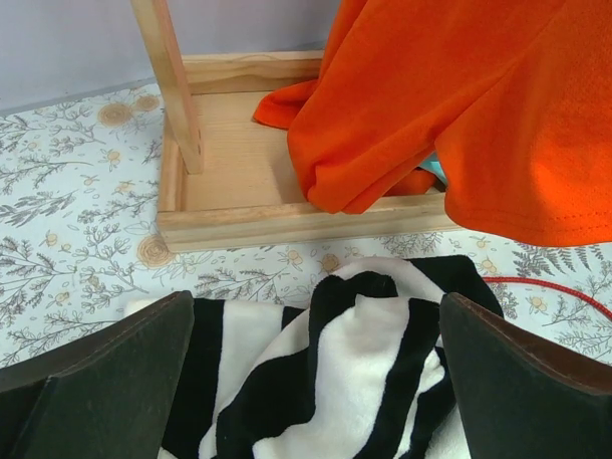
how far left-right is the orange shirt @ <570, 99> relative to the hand My estimate is 102 mm right.
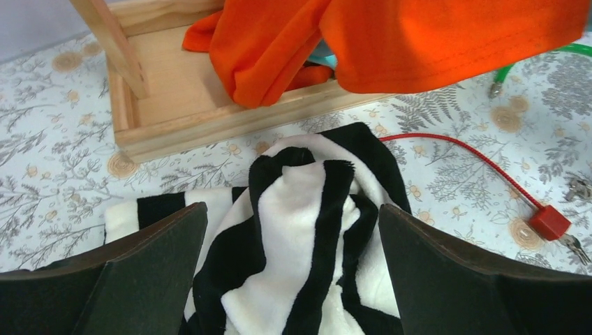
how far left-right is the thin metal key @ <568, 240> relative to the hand My estimate is 332 mm right.
